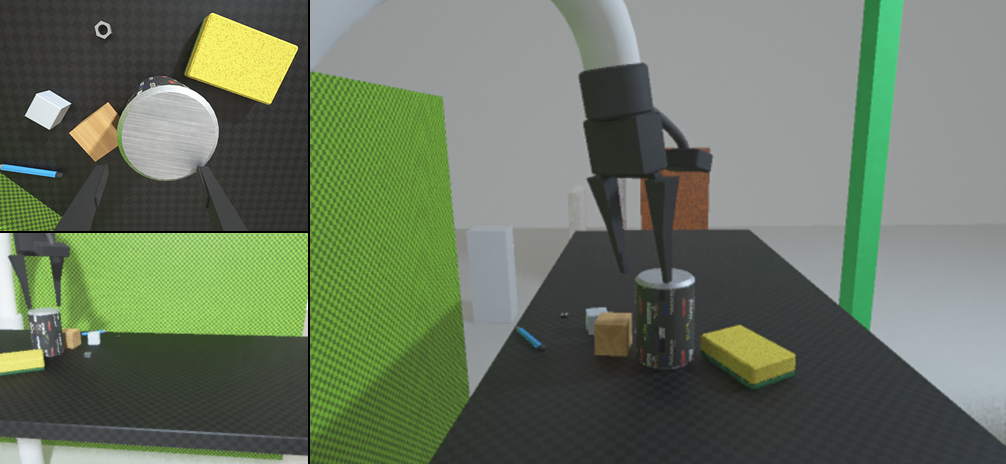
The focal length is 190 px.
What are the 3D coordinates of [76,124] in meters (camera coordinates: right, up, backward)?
(-0.099, -0.012, -0.243)

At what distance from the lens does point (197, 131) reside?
133 mm

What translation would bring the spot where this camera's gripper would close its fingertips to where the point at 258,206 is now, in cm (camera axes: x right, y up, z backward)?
(15.9, -9.7, -14.7)

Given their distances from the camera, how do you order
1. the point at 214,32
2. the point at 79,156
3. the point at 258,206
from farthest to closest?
the point at 258,206 → the point at 79,156 → the point at 214,32

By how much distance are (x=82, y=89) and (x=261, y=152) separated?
9.90 inches

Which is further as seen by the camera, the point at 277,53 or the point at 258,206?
the point at 258,206

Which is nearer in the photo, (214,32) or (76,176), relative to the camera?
(214,32)

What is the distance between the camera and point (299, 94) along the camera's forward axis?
242mm

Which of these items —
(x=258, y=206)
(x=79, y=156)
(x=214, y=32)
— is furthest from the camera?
(x=258, y=206)

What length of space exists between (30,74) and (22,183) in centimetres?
15.1

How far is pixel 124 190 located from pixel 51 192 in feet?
0.34

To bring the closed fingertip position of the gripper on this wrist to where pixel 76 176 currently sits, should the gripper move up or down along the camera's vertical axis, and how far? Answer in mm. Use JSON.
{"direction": "down", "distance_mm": 45}

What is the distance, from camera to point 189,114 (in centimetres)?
13.0

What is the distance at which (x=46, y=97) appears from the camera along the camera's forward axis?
0.687ft

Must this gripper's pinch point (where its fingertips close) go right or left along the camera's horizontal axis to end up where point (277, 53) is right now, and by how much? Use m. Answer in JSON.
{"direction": "right", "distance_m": 0.131}

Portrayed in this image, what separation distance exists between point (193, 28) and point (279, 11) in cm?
10.0

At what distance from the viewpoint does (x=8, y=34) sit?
213mm

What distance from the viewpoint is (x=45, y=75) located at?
226 mm

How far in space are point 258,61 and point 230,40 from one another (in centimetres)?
3.8

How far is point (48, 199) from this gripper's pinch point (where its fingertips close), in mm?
215

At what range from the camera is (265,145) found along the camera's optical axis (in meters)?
0.26

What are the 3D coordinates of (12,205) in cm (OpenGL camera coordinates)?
(-44.1, -28.1, -59.1)

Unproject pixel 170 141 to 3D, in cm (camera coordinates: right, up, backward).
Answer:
(1.2, -1.9, -13.5)

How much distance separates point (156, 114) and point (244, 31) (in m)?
0.14

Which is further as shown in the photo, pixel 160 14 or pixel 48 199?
pixel 48 199

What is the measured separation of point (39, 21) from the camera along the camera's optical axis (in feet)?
0.69

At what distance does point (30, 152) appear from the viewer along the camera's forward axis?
251mm
